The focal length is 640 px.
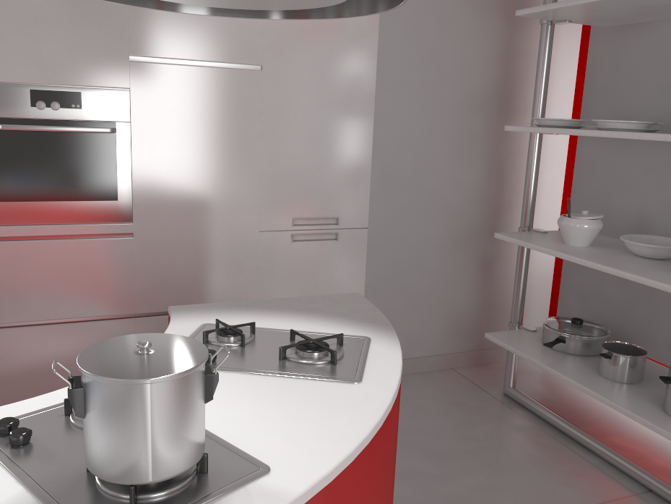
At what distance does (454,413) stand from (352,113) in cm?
160

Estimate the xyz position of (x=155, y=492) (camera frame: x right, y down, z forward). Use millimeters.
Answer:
(-264, 354, 945)

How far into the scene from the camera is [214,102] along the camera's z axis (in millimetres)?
2974

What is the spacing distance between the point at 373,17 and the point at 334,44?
0.25m

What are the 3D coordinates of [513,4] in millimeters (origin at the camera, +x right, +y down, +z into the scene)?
(972, -1346, 3478)

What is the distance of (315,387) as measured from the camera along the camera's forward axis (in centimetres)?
136

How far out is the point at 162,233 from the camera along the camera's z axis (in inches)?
119

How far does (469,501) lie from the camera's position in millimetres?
2493

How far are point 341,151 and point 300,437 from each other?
7.50 ft

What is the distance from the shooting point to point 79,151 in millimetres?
2799

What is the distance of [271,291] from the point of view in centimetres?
328

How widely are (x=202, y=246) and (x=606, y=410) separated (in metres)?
2.24

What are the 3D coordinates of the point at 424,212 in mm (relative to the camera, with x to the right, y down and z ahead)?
(491, -216, 3536)

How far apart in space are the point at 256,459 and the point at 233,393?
27 centimetres

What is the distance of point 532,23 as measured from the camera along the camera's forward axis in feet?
11.6

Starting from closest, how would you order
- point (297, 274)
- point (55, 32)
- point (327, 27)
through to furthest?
point (55, 32) → point (327, 27) → point (297, 274)

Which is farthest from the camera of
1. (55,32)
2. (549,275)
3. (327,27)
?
(549,275)

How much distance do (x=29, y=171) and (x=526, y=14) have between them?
2.27 metres

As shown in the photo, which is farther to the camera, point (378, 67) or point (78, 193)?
point (378, 67)

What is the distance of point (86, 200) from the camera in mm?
2852

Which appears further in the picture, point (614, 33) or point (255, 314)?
point (614, 33)

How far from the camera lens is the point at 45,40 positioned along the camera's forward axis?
2660 mm

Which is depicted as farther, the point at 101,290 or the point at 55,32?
the point at 101,290
